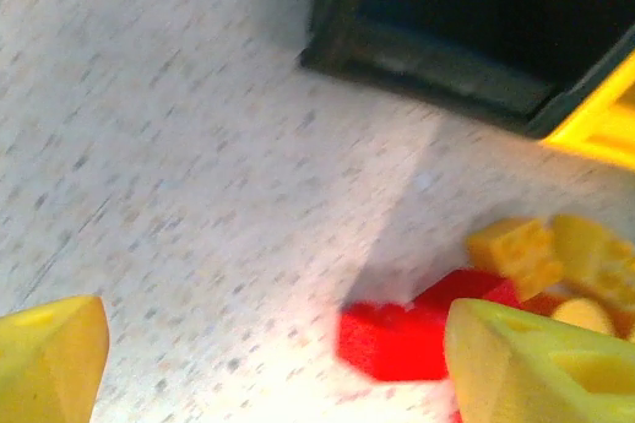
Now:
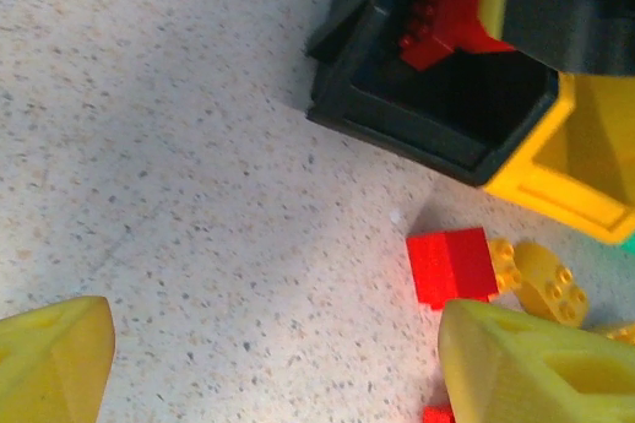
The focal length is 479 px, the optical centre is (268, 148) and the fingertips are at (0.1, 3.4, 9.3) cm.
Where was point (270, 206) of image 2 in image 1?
[256, 185]
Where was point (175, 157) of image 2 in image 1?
[124, 134]
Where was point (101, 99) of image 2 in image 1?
[12, 66]
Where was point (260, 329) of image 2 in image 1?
[249, 342]
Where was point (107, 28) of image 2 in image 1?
out of view
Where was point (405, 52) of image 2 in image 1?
out of view
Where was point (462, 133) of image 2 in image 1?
[517, 68]
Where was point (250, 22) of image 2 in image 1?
out of view
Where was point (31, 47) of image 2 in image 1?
out of view
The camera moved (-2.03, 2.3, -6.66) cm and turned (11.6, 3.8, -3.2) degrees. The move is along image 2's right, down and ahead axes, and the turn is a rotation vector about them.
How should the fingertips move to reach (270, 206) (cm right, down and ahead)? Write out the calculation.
Match in image 1: (256, 185)
Lens distortion: small
Corrected for the turn = (256, 185) rotated by (-11.6, -3.8, 3.2) degrees = (218, 284)
Shift in y = 284 − 206 = 78 px
Pixels from centre = 284 − 148 = 136 px
Depth = (focal length × move down − pixels from centre × move ahead) ÷ shift = (479 × 2.3 − 136 × (-6.66)) ÷ 78 = (1101.7 − (-905.76)) ÷ 78 = 2007.46 ÷ 78 = 25.7 cm
Right of the camera = (x − centre x) × depth ÷ focal length = (270 − 268) × 25.7 ÷ 479 = 0.1 cm
Down from the camera = (y − centre y) × depth ÷ focal length = (206 − 148) × 25.7 ÷ 479 = 3.1 cm
Offset = (right, down, depth) − fingertips = (0.1, 3.1, 25.7) − (0.1, 3.4, 9.3) = (0.0, -0.3, 16.4) cm
Between the fingers? no
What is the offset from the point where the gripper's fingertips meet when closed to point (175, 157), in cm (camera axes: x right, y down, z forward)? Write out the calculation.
Match in image 1: (124, 134)
Lens distortion: small
Corrected for the turn = (124, 134) rotated by (-11.6, -3.8, 3.2) degrees = (85, 223)
Shift in x = 85 − 175 = -90 px
Pixels from centre = 85 − 268 = -183 px
Depth = (focal length × move right − pixels from centre × move ahead) ÷ shift = (479 × (-2.03) − (-183) × (-6.66)) ÷ (-90) = (-972.37 − 1218.78) ÷ (-90) = -2191.15 ÷ (-90) = 24.3 cm
Right of the camera = (x − centre x) × depth ÷ focal length = (175 − 268) × 24.3 ÷ 479 = -4.7 cm
Down from the camera = (y − centre y) × depth ÷ focal length = (157 − 148) × 24.3 ÷ 479 = 0.5 cm
Offset = (right, down, depth) − fingertips = (-4.7, 0.5, 24.3) − (0.1, 3.4, 9.3) = (-4.8, -2.9, 15.0) cm
Between the fingers? no
